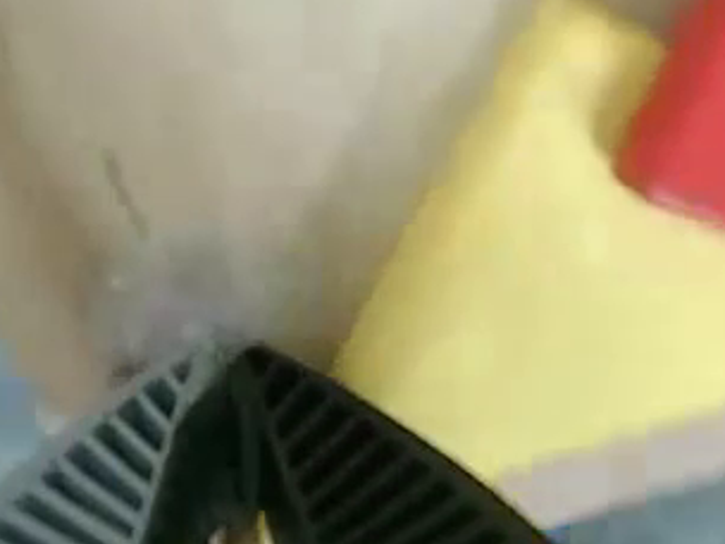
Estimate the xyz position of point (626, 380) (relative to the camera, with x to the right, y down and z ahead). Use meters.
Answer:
(0.028, 0.012, 0.119)

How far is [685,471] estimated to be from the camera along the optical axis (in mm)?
125

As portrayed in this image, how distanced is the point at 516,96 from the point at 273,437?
1.59 inches

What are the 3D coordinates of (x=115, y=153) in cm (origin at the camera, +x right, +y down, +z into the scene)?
(-2.5, -1.2, 10.9)

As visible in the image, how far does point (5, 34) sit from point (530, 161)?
0.170 ft

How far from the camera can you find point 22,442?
0.121m

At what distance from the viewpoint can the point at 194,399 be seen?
0.109 metres

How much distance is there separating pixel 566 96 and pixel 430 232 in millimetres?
19

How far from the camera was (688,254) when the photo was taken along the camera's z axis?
0.112 meters

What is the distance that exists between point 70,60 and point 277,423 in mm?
41

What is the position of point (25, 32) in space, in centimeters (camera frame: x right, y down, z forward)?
(-3.2, -2.3, 10.1)

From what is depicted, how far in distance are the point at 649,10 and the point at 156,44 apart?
0.048m

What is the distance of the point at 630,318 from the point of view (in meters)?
0.115

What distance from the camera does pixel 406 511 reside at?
9.7 centimetres

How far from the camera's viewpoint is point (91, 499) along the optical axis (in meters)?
0.095

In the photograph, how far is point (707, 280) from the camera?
114 millimetres

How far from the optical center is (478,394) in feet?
0.386

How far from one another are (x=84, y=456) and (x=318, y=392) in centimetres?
2.4
